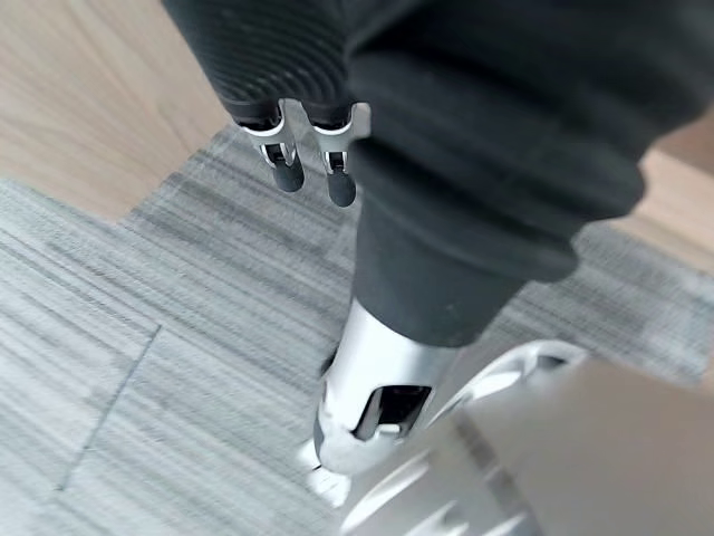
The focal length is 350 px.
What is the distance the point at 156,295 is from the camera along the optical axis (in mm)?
551

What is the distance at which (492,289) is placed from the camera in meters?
0.081

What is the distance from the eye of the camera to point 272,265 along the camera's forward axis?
555 millimetres

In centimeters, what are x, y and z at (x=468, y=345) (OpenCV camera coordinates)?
(3.3, 1.8, 10.9)

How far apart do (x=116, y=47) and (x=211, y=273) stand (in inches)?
11.76

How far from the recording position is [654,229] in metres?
0.490

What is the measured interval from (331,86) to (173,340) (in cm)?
55.9

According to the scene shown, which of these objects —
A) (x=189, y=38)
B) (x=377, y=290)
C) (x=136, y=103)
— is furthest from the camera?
(x=136, y=103)

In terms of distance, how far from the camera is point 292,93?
0.272 feet

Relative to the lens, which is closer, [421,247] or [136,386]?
[421,247]

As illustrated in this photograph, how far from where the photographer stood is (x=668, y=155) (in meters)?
0.474

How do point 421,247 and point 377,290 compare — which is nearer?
point 421,247

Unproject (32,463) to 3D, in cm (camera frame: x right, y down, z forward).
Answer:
(-49.2, 26.2, 51.4)

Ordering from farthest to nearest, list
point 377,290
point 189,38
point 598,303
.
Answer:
point 598,303, point 377,290, point 189,38

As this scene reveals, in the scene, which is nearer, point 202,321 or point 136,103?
point 136,103

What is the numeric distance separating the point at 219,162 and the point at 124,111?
0.172 m

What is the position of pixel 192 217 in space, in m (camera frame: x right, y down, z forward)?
(-0.279, -0.116, 0.570)

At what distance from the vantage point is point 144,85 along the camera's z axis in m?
0.411

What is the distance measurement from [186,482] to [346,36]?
0.609 metres

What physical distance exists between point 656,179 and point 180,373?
0.731 metres

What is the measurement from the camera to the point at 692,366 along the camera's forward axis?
1.700 feet

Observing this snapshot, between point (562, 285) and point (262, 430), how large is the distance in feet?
1.658

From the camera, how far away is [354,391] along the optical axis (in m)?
0.134
